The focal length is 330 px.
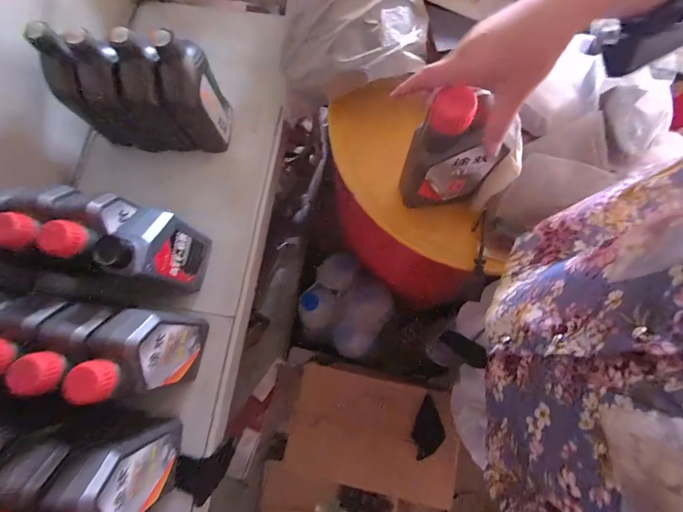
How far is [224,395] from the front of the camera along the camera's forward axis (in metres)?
0.657

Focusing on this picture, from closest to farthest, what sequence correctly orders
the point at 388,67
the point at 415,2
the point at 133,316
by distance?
1. the point at 133,316
2. the point at 388,67
3. the point at 415,2

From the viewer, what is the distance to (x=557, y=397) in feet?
0.864

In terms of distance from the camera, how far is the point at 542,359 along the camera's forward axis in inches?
11.26

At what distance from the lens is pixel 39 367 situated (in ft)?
1.240

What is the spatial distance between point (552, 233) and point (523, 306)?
0.106 m

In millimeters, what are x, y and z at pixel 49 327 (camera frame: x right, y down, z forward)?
(-364, 89, 409)

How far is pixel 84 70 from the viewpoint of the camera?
53.4cm

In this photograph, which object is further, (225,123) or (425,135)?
(225,123)

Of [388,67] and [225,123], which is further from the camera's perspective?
[225,123]

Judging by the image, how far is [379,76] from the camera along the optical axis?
50.6 cm

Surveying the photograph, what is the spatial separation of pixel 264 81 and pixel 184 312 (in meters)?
0.552

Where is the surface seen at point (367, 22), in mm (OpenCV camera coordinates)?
(40, -368, 516)

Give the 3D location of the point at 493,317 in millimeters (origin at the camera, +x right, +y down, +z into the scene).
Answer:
(170, 69, 368)

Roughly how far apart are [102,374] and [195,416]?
0.271 m

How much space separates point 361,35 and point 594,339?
514 mm

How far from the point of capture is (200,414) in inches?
23.86

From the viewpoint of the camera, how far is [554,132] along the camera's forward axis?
17.97 inches

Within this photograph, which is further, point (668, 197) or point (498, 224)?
point (498, 224)

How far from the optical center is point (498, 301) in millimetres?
383

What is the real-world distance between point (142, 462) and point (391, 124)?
614mm

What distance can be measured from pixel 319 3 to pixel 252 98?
0.248 meters

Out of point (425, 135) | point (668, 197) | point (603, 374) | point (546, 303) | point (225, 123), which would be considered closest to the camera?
point (603, 374)
